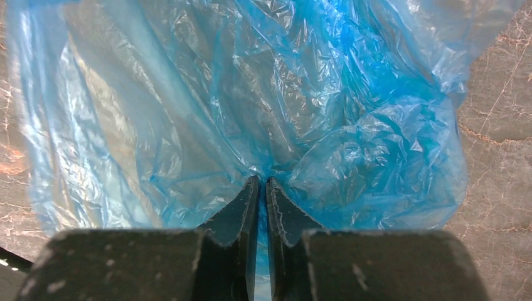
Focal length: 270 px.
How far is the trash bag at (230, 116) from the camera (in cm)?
16.4
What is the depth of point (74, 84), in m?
0.16
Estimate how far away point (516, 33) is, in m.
0.17
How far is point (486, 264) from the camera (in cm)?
18.1
